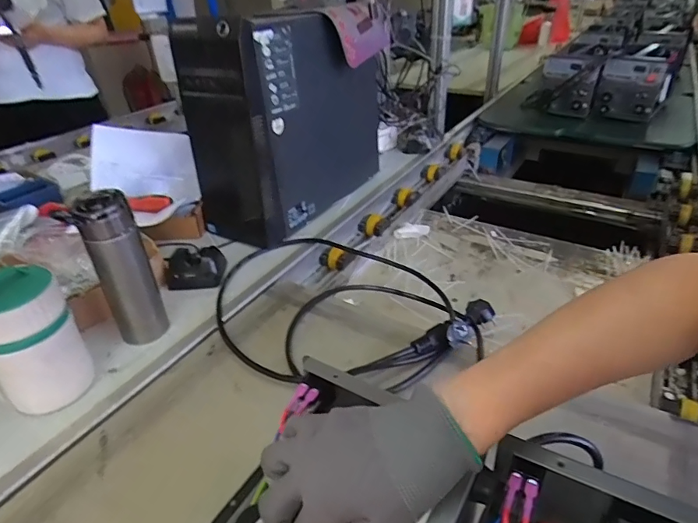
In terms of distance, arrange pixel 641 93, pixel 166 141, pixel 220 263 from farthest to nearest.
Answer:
pixel 641 93, pixel 166 141, pixel 220 263

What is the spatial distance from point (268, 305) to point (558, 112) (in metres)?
1.237

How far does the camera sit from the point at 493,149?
1451 millimetres

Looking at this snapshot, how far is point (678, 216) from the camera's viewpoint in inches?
36.76

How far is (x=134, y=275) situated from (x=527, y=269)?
2.289 feet

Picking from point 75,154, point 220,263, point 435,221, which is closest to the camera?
point 220,263

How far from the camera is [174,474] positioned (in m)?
0.481

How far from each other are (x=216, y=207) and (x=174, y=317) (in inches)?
10.33

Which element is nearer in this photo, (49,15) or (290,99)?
(290,99)

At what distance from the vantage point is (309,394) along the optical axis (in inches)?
14.42

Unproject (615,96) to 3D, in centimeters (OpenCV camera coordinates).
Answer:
(81.4, -50.4, 138.0)

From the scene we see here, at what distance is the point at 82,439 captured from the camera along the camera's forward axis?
0.504 m

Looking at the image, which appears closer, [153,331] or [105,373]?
[105,373]

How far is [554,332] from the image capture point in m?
0.307

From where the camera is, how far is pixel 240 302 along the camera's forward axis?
699mm

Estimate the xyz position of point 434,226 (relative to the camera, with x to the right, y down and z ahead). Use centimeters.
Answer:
(19.6, -8.2, 103.8)

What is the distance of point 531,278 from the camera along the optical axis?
866 millimetres

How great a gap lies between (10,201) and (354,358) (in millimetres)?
1111

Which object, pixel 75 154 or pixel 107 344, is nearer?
pixel 107 344

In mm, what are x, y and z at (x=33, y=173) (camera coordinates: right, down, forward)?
(-974, -270, 1392)

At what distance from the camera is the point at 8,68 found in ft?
4.818

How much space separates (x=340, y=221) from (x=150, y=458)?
58.1 centimetres

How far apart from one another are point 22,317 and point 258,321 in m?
0.285
